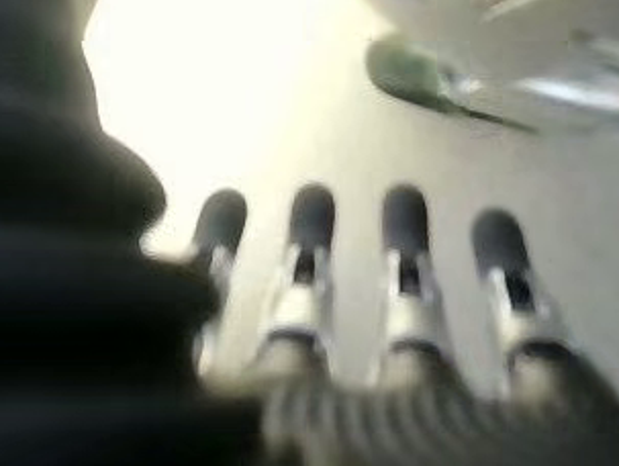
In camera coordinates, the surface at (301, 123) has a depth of 60.6 cm.
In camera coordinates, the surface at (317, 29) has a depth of 58.1 cm.
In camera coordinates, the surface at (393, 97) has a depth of 59.3 cm.
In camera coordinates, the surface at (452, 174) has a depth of 60.5 cm.
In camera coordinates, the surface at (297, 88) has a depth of 59.8 cm.
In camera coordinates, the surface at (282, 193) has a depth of 62.5 cm.
